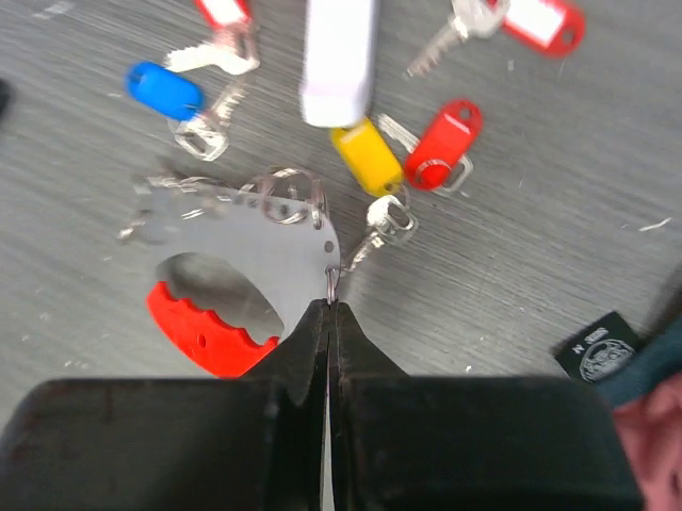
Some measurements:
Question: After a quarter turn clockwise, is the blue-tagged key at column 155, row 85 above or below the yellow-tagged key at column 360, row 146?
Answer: above

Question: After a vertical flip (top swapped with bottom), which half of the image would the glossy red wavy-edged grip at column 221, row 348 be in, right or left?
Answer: left

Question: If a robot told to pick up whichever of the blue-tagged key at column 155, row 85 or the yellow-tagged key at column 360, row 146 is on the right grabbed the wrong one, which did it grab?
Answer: the blue-tagged key

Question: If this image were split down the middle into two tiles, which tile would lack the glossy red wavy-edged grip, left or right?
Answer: right

